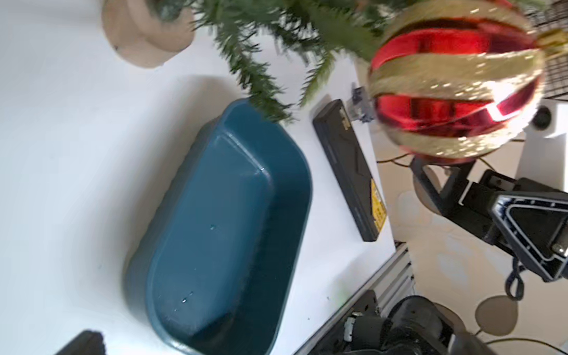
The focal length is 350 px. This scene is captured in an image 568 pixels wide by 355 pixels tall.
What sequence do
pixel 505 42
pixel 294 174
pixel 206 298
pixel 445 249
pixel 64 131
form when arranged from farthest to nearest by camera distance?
pixel 445 249, pixel 294 174, pixel 206 298, pixel 64 131, pixel 505 42

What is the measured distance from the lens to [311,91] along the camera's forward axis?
28.0 cm

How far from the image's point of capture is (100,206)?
30.8 centimetres

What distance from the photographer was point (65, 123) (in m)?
0.294

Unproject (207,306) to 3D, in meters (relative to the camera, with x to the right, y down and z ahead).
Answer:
(-0.082, 0.129, 0.383)

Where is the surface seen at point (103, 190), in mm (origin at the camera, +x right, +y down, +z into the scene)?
(-163, 10, 313)

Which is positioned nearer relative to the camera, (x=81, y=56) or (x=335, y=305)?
(x=81, y=56)

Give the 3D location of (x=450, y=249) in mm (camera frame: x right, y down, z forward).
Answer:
(363, 145, 780)

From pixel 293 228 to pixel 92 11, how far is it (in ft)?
0.995

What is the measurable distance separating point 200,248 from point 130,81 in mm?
179

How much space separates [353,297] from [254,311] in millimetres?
276

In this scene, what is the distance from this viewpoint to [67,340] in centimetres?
27.9

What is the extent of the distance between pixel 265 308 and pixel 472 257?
0.558m

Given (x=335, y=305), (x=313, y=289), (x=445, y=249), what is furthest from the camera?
(x=445, y=249)

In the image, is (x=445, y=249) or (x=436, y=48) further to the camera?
(x=445, y=249)

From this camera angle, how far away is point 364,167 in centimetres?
66.6

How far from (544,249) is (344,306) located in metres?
0.347

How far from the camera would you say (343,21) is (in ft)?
0.717

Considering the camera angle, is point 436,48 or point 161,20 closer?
point 436,48

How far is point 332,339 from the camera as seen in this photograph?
0.532 meters

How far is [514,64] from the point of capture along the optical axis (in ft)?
0.445

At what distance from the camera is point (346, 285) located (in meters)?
0.604

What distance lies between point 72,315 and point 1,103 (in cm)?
16.5
